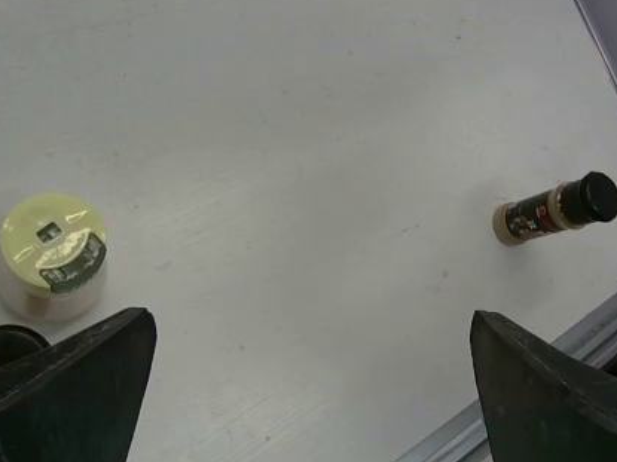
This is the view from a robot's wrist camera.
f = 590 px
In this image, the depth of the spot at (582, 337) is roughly 0.548 meters.
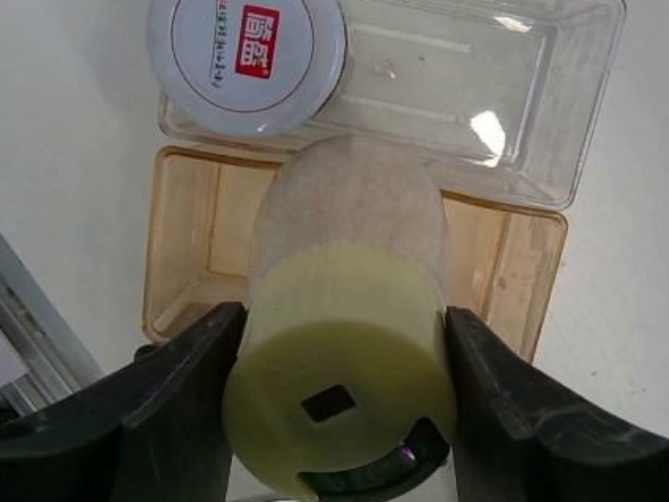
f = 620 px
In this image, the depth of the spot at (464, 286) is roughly 0.312 meters.
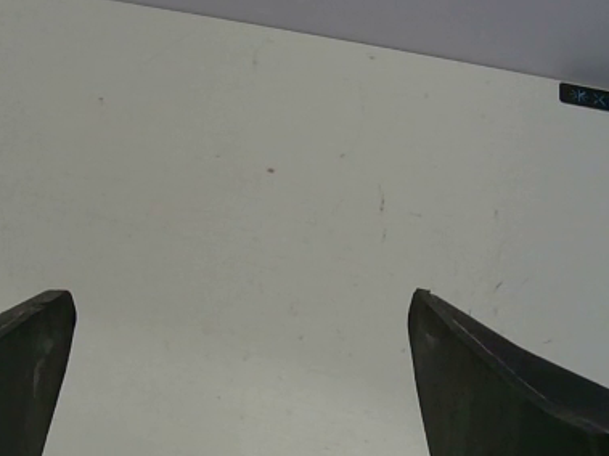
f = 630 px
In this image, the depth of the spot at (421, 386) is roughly 0.141 meters.
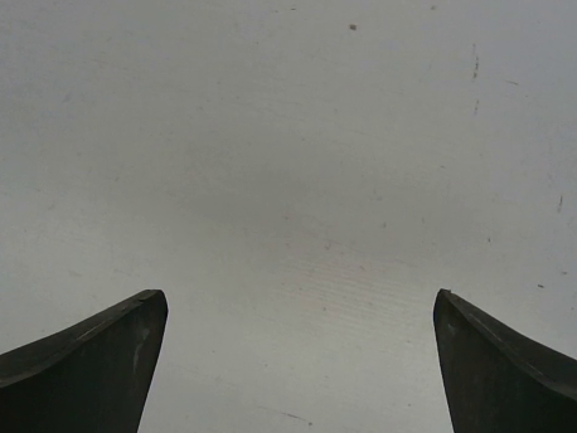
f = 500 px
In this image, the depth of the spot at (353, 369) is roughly 0.354 meters.
